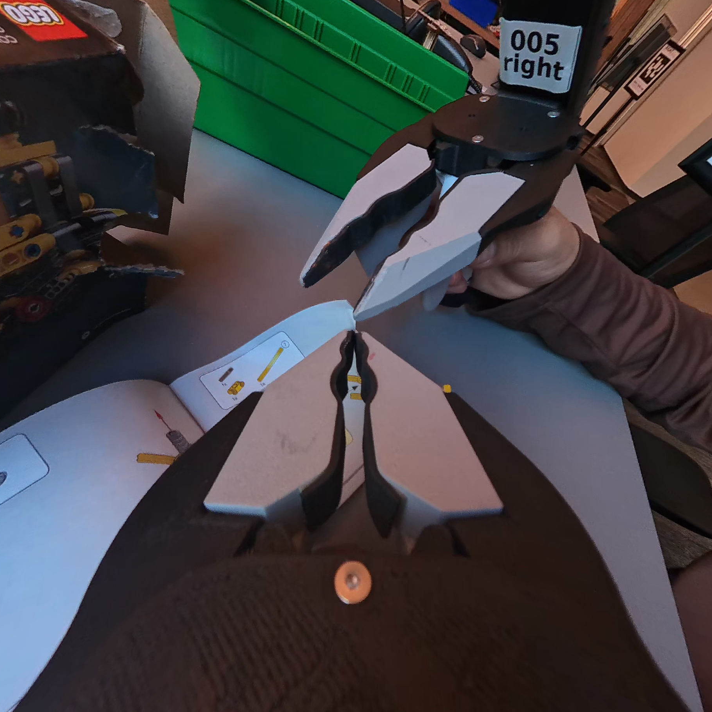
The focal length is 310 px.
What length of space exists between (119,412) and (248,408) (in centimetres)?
7.3

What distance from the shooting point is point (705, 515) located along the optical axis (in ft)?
1.111

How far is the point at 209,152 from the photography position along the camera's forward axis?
28.2 centimetres

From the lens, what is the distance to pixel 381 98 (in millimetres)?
245

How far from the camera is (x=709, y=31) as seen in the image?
363.6 cm

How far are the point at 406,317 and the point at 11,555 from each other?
0.239m

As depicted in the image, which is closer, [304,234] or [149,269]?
[149,269]

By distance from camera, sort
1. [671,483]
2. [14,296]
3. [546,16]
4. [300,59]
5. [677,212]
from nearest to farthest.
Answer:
[14,296], [546,16], [300,59], [671,483], [677,212]

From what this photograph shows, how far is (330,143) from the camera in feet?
0.916

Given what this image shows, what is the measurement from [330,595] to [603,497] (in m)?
0.274

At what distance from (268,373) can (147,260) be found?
0.107m

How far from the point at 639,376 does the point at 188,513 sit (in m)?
0.382

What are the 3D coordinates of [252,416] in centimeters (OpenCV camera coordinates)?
(-2.9, 1.7, 8.6)

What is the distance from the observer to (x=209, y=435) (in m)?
0.080

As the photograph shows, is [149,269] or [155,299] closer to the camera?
[149,269]

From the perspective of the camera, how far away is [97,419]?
11.8 centimetres

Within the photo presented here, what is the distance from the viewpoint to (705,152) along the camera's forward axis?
0.509 m

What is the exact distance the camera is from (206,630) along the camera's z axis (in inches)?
1.72

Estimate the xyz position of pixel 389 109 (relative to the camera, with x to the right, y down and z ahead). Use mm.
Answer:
(26, -193, 251)

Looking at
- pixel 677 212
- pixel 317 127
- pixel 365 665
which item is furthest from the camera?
pixel 677 212

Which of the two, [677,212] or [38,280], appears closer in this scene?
[38,280]

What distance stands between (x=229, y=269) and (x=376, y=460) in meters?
0.192

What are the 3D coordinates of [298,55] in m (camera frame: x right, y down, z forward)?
(-0.042, -0.219, 0.234)
